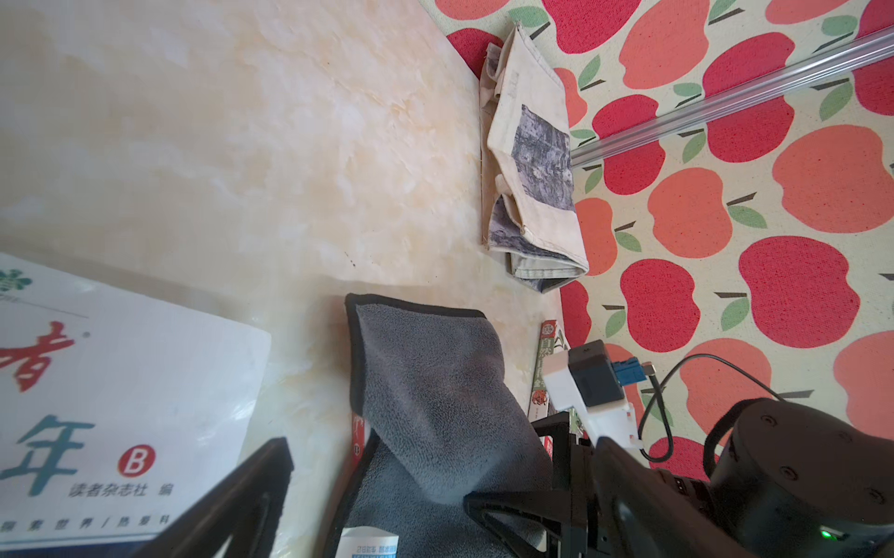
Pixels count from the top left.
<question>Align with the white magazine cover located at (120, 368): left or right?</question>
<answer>left</answer>
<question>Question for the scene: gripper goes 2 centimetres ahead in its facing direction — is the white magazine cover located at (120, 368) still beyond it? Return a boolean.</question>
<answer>true</answer>
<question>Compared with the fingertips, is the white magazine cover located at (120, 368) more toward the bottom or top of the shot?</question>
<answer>top</answer>
